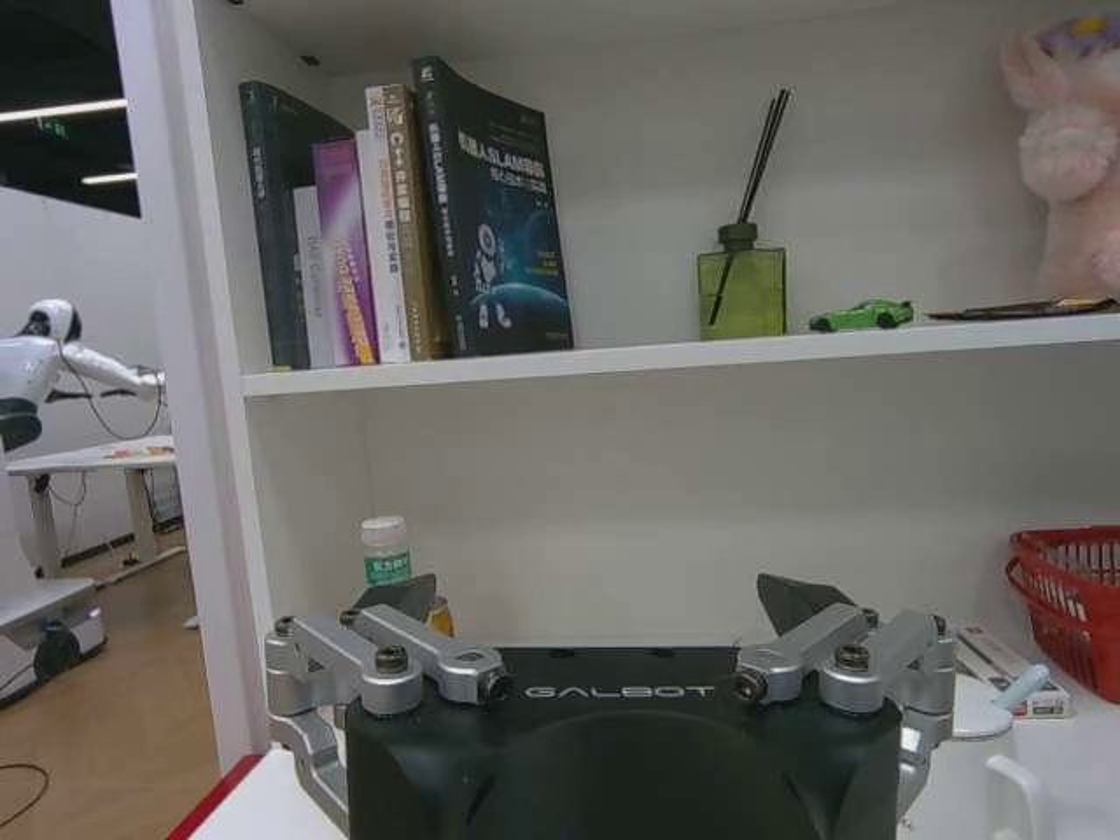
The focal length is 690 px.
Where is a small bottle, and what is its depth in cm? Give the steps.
Position in the image: (382, 532)
Opposite edges: (366, 552), (408, 547)
Apparent size = sqrt((408 - 366)**2 + (552 - 547)**2) = 42 px
True size ~ 3.7 cm
Distance from the camera = focal length * true size / apparent size = 690 * 3.7 / 42 = 60.8 cm
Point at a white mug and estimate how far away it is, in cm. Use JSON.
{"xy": [982, 795], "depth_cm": 42.2}
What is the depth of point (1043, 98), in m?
0.601
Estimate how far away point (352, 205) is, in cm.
61.6
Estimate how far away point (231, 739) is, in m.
0.866
